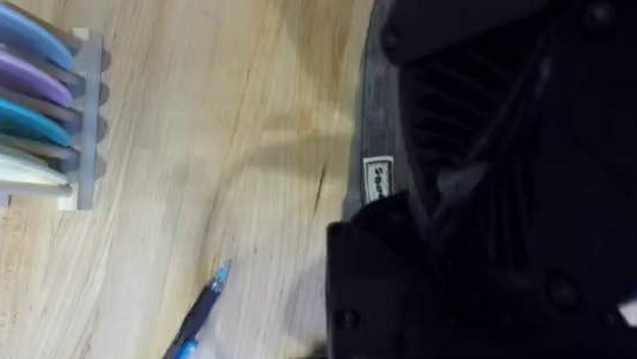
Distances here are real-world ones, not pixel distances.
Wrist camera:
The distance separating point (105, 64) and point (316, 254) is roughly 20 cm.
The camera sees point (171, 242) at a depth of 28 cm.
The camera sees point (298, 263) at a depth of 27 cm.
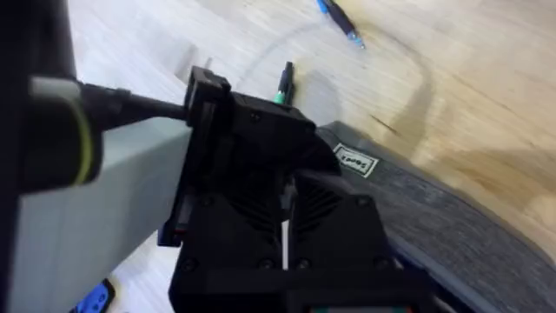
The distance separating point (524, 69) and point (519, 156) is roughly 7 cm.
The camera sees point (519, 156) at a depth of 25 cm.
The camera sees point (205, 222) at a depth of 14 cm.
